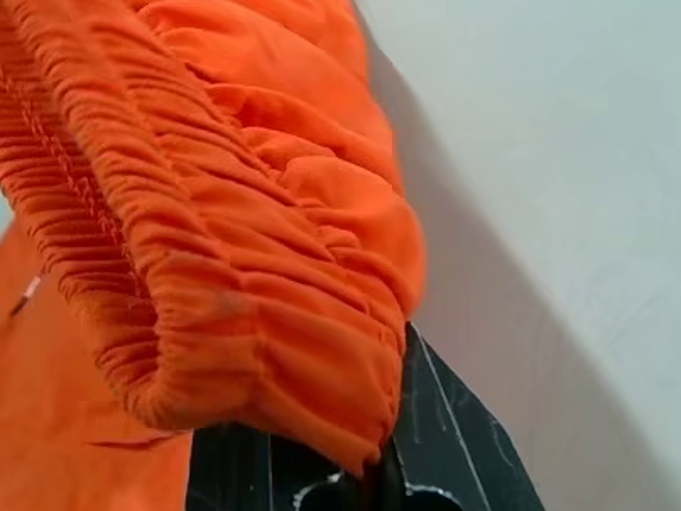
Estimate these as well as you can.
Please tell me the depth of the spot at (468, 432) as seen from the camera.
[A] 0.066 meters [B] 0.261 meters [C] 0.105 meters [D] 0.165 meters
A
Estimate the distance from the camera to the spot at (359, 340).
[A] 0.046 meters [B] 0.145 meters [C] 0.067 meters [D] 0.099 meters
C
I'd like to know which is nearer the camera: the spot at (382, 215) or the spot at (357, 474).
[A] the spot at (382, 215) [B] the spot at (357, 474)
B
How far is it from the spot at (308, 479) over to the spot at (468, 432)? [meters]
0.017 meters
